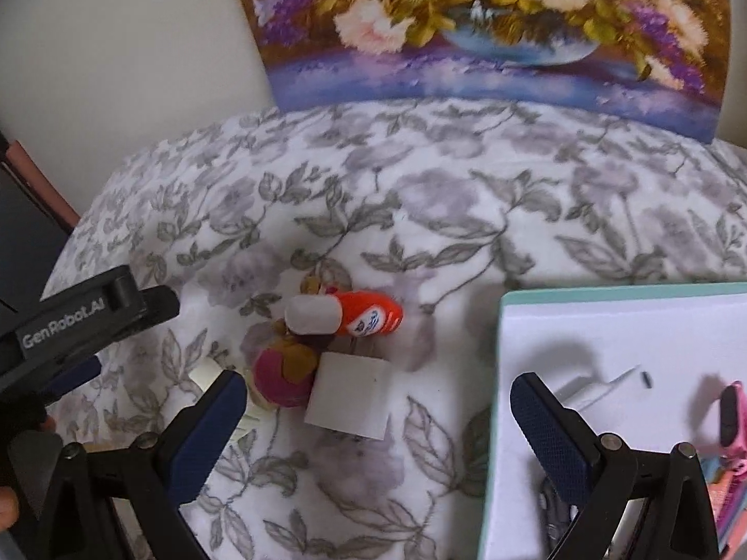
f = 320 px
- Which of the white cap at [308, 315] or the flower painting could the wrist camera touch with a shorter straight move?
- the white cap
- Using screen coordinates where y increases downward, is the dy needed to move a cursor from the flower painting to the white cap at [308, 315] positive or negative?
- positive
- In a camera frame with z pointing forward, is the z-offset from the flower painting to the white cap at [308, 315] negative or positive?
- negative
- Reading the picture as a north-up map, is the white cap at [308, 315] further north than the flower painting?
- no
